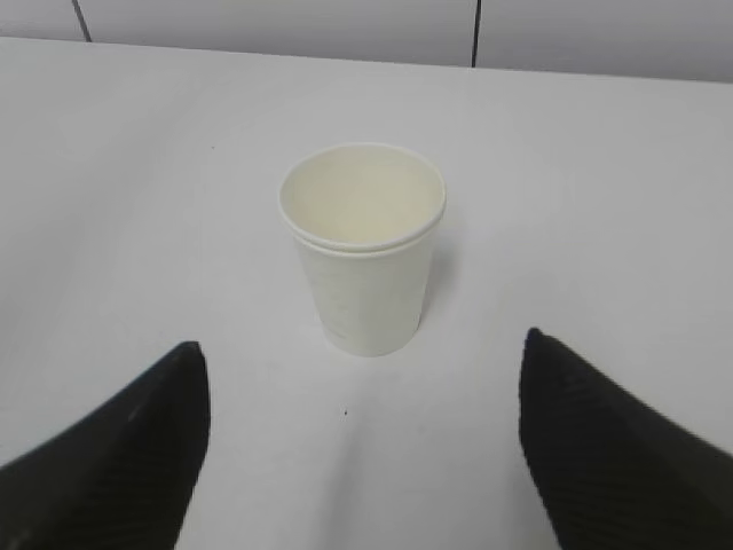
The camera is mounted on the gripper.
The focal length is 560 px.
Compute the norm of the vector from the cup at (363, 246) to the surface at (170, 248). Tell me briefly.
The surface at (170, 248) lies at a distance from the cup at (363, 246) of about 18.6 cm.
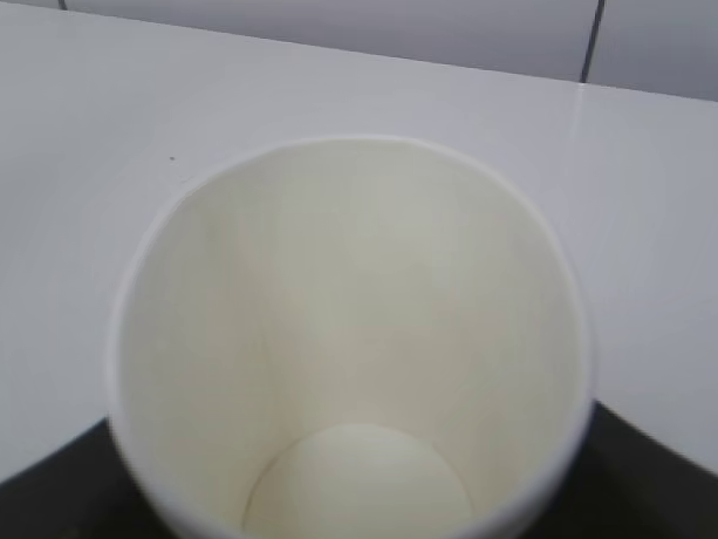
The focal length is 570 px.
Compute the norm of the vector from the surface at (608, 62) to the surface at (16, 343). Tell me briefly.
The surface at (16, 343) lies at a distance from the surface at (608, 62) of about 34.7 cm.
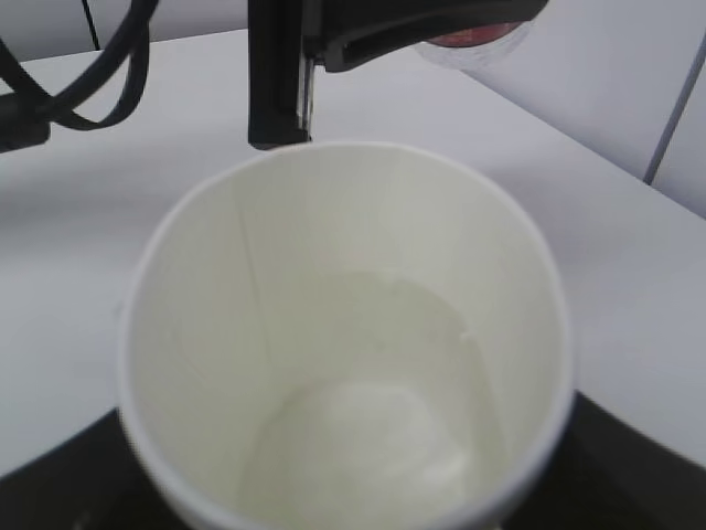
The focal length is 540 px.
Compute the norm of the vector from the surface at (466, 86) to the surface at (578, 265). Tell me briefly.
The surface at (578, 265) lies at a distance from the surface at (466, 86) of about 26.3 cm.
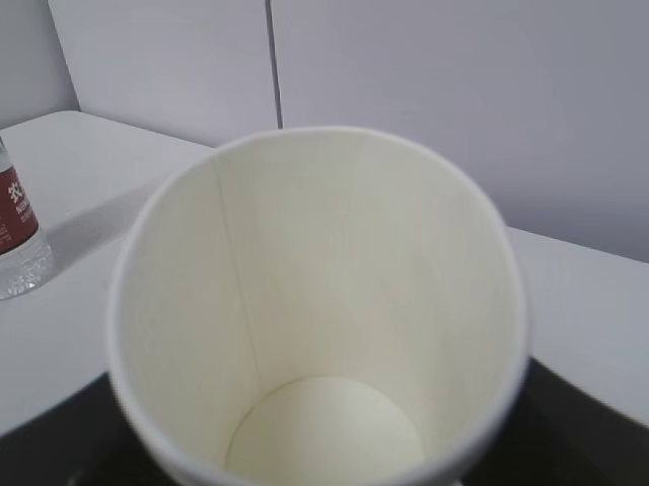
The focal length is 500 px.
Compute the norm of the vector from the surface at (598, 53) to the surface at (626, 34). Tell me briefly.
The surface at (626, 34) lies at a distance from the surface at (598, 53) of about 1.9 cm.
